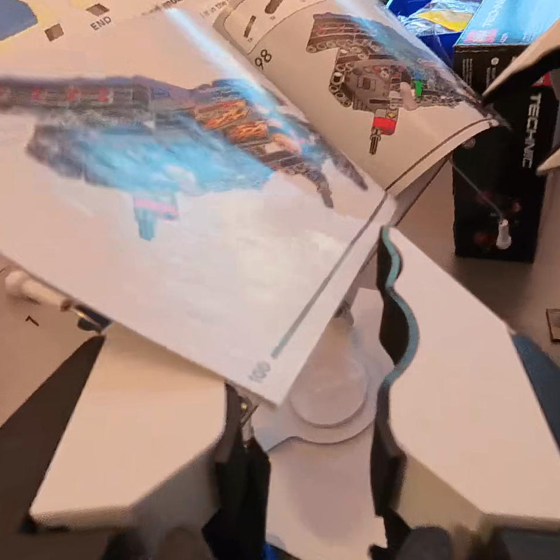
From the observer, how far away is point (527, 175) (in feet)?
1.169

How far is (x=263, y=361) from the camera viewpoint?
92 millimetres

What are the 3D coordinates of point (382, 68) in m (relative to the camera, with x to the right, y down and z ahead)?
(0.051, -0.101, 0.226)

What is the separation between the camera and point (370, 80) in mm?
223

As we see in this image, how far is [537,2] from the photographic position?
0.337 meters

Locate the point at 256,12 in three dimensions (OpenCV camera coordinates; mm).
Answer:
(-9, -129, 231)

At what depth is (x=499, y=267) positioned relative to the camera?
42.2cm

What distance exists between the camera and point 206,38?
20.1 centimetres

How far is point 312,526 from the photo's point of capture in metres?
0.310

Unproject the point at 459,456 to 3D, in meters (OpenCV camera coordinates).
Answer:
(0.027, 0.026, 0.067)

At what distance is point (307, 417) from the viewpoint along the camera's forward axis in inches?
14.03

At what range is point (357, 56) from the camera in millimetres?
226
